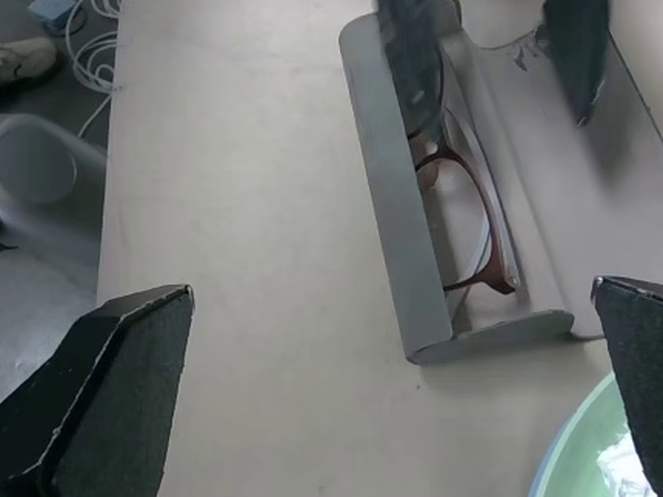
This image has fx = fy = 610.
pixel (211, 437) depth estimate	8.1 inches.
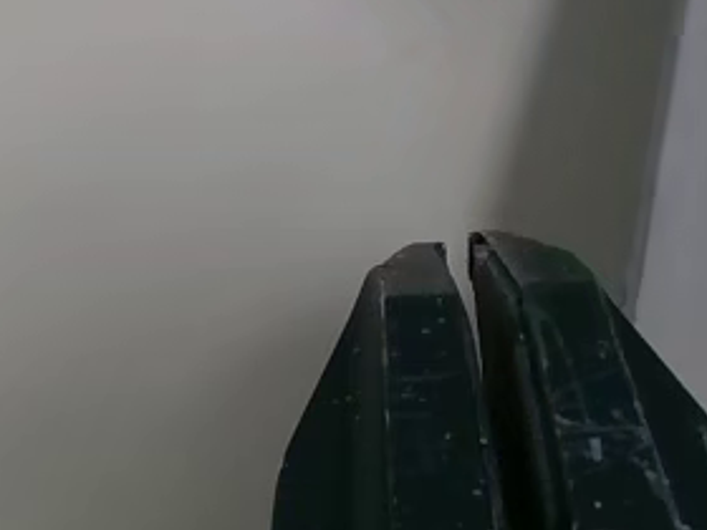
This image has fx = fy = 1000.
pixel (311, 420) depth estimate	2.9 inches.
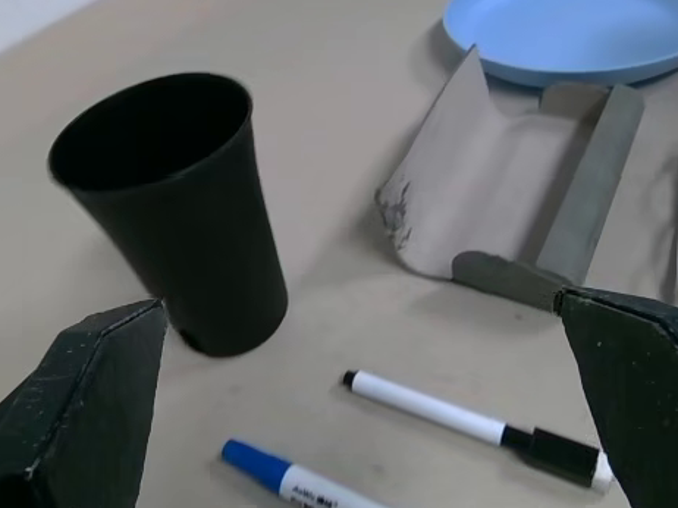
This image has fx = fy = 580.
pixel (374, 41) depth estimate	17.7 inches.
